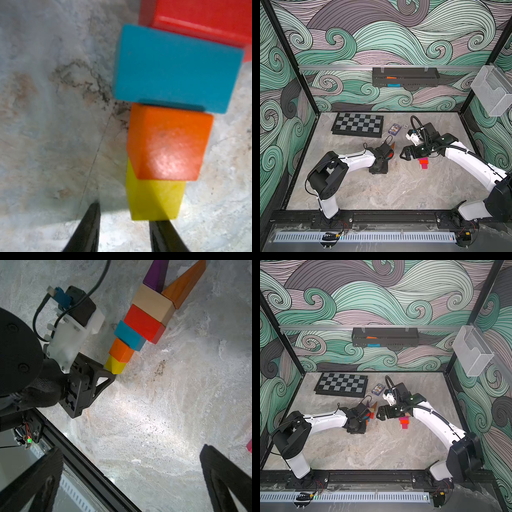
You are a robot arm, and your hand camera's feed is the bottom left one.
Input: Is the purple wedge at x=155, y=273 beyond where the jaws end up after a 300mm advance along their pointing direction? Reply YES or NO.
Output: NO
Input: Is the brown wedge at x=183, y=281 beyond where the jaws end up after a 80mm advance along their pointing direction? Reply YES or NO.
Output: YES
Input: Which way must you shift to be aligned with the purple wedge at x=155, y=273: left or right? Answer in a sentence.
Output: Relative to my fingers, the purple wedge at x=155, y=273 is on my right.
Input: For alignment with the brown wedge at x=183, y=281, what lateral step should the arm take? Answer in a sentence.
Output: The left/right gap between the gripper fingers and the brown wedge at x=183, y=281 measures 7.4cm to the right.
